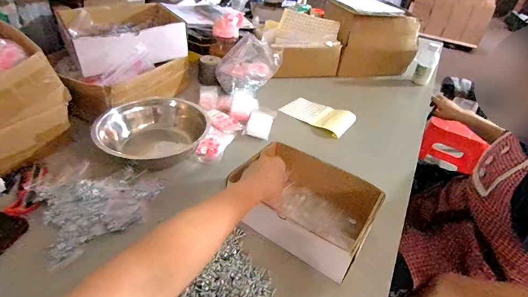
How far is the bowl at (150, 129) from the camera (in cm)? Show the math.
Opposite edges: (90, 133), (208, 133)
Physical span ≈ 28.1 cm
Apparent span = 208 - 90 = 118 px
Focal length ≈ 310 px
Distance = focal length * physical span / apparent span = 310 * 28.1 / 118 = 73.8 cm
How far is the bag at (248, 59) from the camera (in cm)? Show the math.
Opposite edges: (267, 44), (224, 92)
Physical span ≈ 20.6 cm
Apparent span = sqrt((267 - 224)^2 + (92 - 44)^2) = 64 px
Distance = focal length * physical span / apparent span = 310 * 20.6 / 64 = 99.8 cm
